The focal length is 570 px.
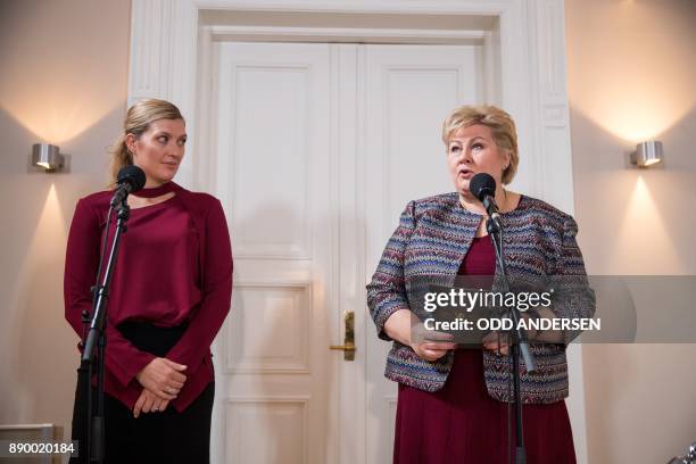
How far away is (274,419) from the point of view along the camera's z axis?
8.86 ft

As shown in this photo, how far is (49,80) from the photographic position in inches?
107

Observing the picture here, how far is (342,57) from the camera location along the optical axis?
2973 millimetres

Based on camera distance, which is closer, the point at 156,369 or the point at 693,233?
the point at 156,369

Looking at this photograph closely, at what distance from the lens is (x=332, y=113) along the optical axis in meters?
2.91

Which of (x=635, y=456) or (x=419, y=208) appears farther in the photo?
(x=635, y=456)

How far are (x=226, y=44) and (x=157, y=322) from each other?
5.70 ft

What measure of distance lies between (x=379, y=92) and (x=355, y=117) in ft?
0.60

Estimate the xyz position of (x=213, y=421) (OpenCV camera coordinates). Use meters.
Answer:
(-0.62, 0.88, 2.65)

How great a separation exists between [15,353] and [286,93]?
1740 millimetres

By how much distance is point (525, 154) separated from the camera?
2701 millimetres

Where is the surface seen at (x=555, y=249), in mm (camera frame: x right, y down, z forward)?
(644, 55, 1776)

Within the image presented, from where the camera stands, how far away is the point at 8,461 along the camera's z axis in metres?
2.30

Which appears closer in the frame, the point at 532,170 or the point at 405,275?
the point at 405,275

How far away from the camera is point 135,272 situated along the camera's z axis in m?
1.79

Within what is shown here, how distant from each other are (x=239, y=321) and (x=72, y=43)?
1.56 metres

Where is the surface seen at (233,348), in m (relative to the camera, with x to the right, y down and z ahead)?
(-0.54, 0.55, 2.73)

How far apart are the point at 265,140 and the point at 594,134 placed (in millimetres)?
1601

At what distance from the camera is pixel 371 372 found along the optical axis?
8.93ft

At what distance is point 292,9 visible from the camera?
9.23 feet

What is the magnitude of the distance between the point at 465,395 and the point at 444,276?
35cm
